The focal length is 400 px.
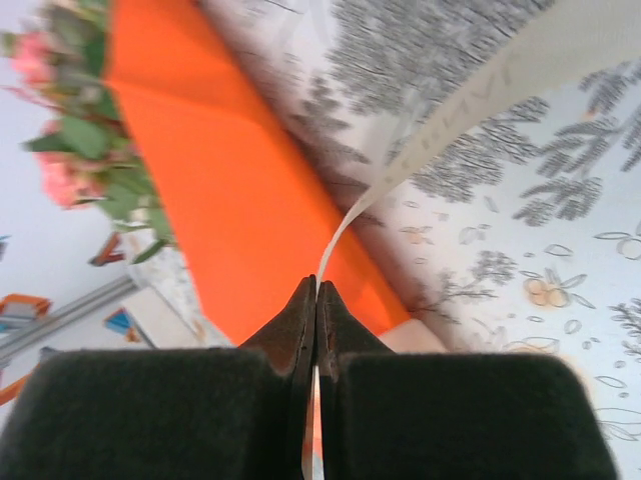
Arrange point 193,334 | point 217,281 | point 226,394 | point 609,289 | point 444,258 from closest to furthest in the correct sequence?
point 226,394, point 609,289, point 444,258, point 217,281, point 193,334

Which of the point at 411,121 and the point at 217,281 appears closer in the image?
the point at 411,121

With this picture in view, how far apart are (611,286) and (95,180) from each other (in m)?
0.372

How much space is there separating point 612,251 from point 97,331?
98.3 centimetres

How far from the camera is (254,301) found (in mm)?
329

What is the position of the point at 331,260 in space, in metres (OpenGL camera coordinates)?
(0.005, -0.012, -0.218)

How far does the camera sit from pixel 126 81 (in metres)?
0.231

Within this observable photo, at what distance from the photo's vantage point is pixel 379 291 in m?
0.214

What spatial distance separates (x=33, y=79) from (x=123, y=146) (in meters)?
0.085

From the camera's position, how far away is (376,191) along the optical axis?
207 mm

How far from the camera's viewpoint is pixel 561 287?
6.37 inches

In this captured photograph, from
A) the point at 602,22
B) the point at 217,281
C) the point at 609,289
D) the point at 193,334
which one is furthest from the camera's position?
the point at 193,334

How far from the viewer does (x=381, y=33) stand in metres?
0.168

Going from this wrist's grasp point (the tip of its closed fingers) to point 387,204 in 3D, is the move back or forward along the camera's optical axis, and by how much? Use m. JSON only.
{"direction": "forward", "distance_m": 0.063}

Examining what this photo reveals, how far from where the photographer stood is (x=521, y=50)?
0.433 feet

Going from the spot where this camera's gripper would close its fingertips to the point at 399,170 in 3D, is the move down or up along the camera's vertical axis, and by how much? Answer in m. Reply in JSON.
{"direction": "up", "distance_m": 0.052}

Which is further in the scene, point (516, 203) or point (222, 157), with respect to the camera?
point (222, 157)

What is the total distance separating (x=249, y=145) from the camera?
0.222 m

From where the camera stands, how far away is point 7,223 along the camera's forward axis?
609 millimetres

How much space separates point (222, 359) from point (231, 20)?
24.8cm

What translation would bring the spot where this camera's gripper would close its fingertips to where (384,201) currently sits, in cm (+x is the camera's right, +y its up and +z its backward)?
(3.5, 3.9, -6.4)

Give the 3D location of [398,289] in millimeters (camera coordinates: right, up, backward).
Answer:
(46, -31, -238)

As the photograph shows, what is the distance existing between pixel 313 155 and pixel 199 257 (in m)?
0.170

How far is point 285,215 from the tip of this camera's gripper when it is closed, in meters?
0.094

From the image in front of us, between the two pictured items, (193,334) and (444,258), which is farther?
(193,334)

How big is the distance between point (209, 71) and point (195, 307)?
45.5cm

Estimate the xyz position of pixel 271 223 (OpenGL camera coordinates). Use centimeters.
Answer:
(-3.2, 0.9, -24.9)
